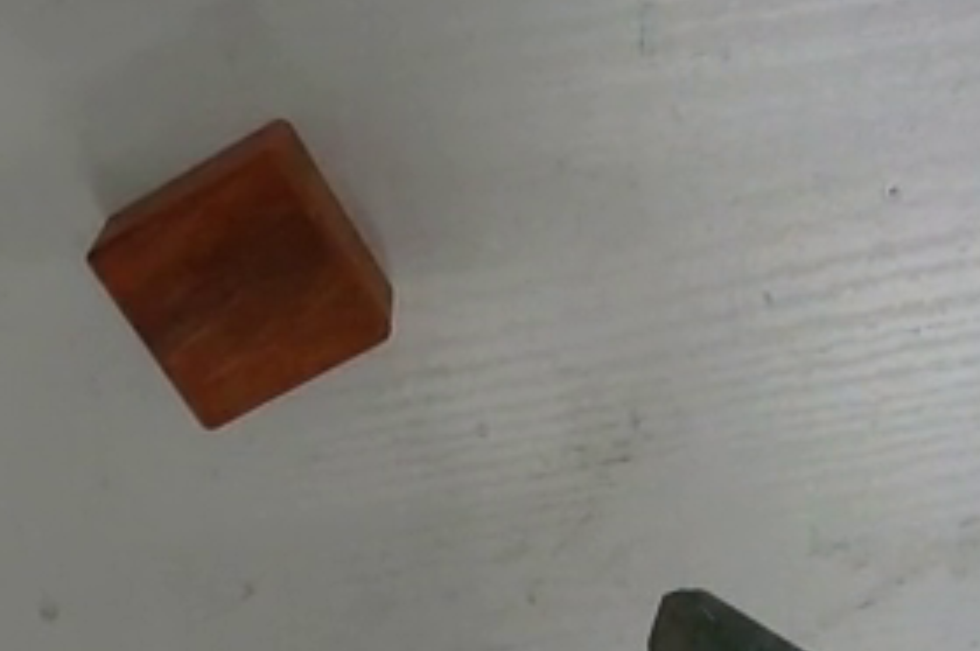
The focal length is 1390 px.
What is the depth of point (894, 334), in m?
0.189
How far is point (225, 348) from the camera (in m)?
0.182
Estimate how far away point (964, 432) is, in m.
0.196
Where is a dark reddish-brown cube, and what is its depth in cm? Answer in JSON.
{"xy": [239, 271], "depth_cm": 17.7}
